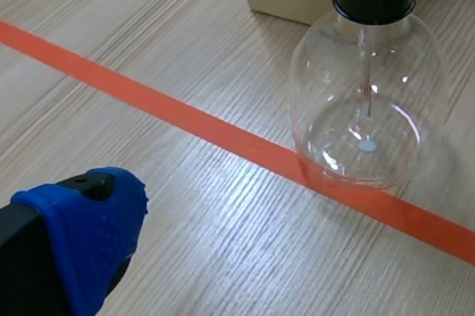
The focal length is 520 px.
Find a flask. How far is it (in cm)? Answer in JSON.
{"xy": [367, 72], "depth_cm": 27.2}
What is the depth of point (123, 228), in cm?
10.2
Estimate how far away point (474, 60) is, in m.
0.38
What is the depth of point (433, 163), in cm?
33.5
